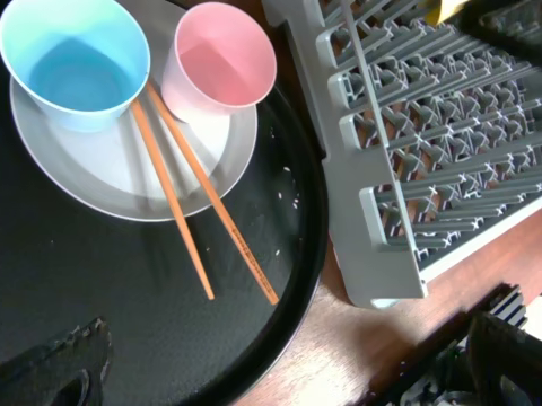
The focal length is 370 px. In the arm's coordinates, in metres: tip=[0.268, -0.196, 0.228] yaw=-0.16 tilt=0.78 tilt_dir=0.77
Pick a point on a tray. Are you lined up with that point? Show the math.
Tray: at (44, 265)
Where the gripper would land if lowered straight down: (140, 280)
Gap right in the picture ~ -0.067 m
Gap up in the picture ~ 0.013 m
Picture right, in the arm's axes = (cos(yaw), sin(yaw)) = (cos(-0.16), sin(-0.16)) = (0.987, -0.159)
Picture up, in the arm's axes = (-sin(yaw), cos(yaw)) = (0.159, 0.987)
Move = gap right * picture right + gap up * picture up = -0.067 * (0.987, -0.159) + 0.013 * (0.159, 0.987) = (-0.064, 0.023) m
Target = tip + move = (0.268, -0.196) + (-0.064, 0.023) = (0.204, -0.173) m
Distance to move = sqrt((-0.064)**2 + 0.023**2) = 0.068 m
Lined up (within 0.02 m)? 0.068 >= 0.02, so no
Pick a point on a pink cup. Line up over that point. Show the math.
Pink cup: at (219, 73)
Where the gripper would land if lowered straight down: (140, 280)
Gap right in the picture ~ 0.049 m
Gap up in the picture ~ 0.178 m
Picture right, in the arm's axes = (cos(yaw), sin(yaw)) = (cos(-0.16), sin(-0.16)) = (0.987, -0.159)
Picture up, in the arm's axes = (-sin(yaw), cos(yaw)) = (0.159, 0.987)
Move = gap right * picture right + gap up * picture up = 0.049 * (0.987, -0.159) + 0.178 * (0.159, 0.987) = (0.077, 0.168) m
Target = tip + move = (0.268, -0.196) + (0.077, 0.168) = (0.345, -0.028) m
Distance to move = sqrt(0.077**2 + 0.168**2) = 0.185 m
Lined up to begin with (within 0.02 m)? 0.185 >= 0.02, so no
